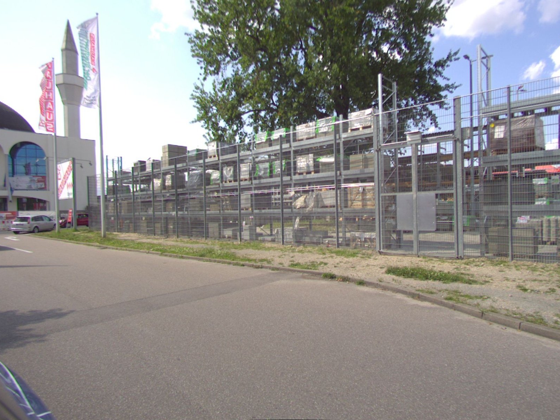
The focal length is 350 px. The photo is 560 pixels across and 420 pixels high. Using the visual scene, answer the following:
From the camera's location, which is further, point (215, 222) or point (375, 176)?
point (215, 222)

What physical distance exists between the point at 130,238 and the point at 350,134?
12463 mm

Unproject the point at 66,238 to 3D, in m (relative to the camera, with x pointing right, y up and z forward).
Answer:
(-12.44, -1.61, 20.89)

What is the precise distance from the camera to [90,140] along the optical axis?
51.3m

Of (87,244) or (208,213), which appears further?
(87,244)

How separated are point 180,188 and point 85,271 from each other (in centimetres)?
1162

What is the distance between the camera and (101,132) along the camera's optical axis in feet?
63.2

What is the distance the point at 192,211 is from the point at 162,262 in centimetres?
709

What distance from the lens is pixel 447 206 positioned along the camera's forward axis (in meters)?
9.01

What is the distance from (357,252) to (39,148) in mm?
51081

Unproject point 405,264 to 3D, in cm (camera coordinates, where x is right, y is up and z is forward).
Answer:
(271, -114, 741)

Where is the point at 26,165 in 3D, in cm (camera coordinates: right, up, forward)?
(-3293, 559, 4669)

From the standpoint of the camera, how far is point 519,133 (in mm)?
8411

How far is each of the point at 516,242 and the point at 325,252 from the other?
4970 mm

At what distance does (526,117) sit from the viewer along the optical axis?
27.3ft

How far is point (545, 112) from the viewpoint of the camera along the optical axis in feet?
29.1

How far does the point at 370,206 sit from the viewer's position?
433 inches

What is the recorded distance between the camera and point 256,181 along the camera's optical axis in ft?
48.1

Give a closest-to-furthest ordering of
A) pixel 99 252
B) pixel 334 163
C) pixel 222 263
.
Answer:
pixel 222 263 < pixel 334 163 < pixel 99 252

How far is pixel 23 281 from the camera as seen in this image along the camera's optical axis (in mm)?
7904

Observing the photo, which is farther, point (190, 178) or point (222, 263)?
point (190, 178)

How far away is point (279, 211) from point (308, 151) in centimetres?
283

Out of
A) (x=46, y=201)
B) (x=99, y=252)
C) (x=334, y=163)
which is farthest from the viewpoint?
(x=46, y=201)
